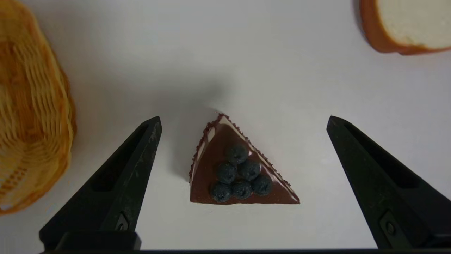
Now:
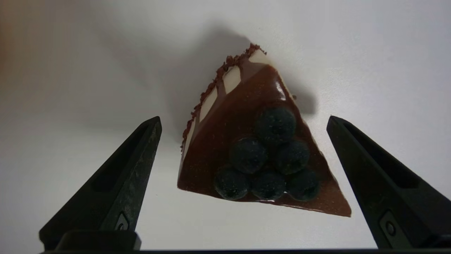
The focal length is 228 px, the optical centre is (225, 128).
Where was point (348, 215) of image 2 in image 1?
[298, 202]
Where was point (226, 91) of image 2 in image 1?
[208, 141]
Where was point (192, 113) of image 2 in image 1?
[193, 159]
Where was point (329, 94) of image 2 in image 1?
[275, 131]
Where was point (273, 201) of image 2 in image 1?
[247, 199]
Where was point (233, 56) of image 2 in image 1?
[210, 122]
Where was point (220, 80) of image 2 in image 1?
[205, 136]
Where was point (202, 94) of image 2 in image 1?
[197, 146]
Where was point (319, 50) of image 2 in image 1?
[260, 108]
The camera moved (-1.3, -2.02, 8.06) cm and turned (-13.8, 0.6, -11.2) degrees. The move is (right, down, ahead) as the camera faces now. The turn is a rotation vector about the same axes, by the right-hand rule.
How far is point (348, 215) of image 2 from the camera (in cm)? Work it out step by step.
Match in image 1: (298, 202)
Lens distortion: small
With the camera's turn undone = (298, 202) rotated by (13.8, -0.6, 11.2) degrees = (282, 156)
Shift in x = 282 - 348 = -66 px
Pixels from centre = 282 - 225 = 57 px
Depth = (focal length * move right - pixels from centre * move ahead) / shift = (228 * (-1.3) - 57 * 8.06) / (-66) = (-296.4 - 459.42) / (-66) = -755.82 / (-66) = 11.5 cm
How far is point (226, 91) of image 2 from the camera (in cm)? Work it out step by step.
Match in image 1: (208, 141)
Lens distortion: small
With the camera's turn undone = (208, 141) rotated by (13.8, -0.6, 11.2) degrees = (208, 82)
Shift in x = 208 - 226 = -18 px
Pixels from centre = 208 - 225 = -17 px
Depth = (focal length * move right - pixels from centre * move ahead) / shift = (228 * (-1.3) - (-17) * 8.06) / (-18) = (-296.4 - (-137.02)) / (-18) = -159.38 / (-18) = 8.9 cm
